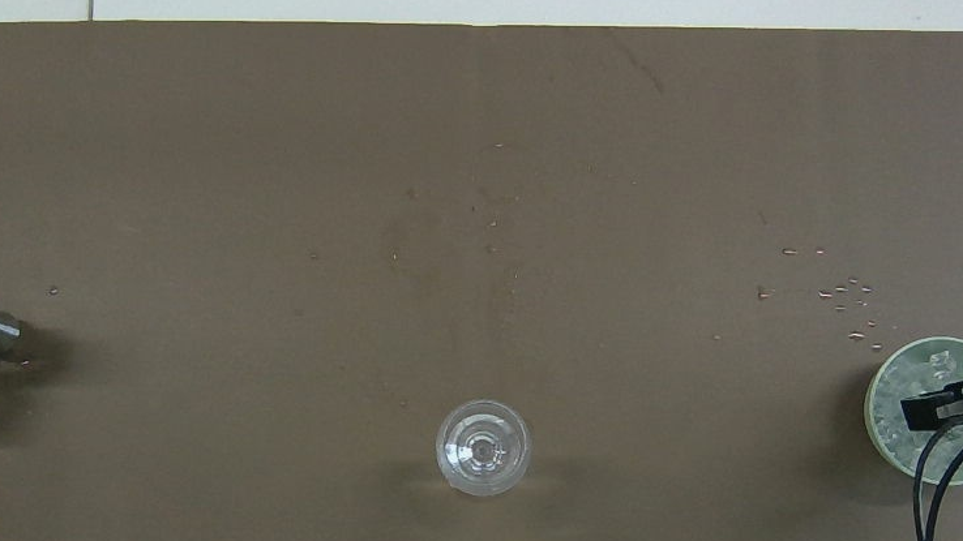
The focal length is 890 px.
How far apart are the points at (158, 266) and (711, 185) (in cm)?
55.0
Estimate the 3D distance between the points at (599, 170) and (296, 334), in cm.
33.8
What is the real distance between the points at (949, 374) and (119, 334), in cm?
78.7
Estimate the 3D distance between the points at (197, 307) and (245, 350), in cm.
6.5
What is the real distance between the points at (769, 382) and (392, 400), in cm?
36.1
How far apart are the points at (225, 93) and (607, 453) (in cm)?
51.8
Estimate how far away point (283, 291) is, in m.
0.875
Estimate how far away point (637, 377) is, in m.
0.856
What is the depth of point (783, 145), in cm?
88.5
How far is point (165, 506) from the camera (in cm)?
84.8
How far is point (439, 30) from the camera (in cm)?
89.6
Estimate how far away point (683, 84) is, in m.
0.889
